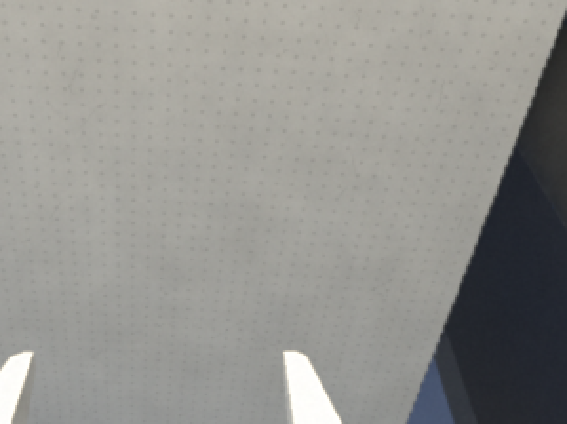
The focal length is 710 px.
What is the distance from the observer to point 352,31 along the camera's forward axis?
1.352 feet

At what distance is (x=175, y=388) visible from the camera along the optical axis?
24.41 inches

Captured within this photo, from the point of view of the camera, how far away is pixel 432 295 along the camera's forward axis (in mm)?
565

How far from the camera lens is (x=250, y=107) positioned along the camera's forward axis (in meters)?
0.440

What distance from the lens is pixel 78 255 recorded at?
51.1 cm

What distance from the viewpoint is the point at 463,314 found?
4.630 feet

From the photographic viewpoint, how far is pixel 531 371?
114.9 cm

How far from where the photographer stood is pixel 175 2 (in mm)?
390
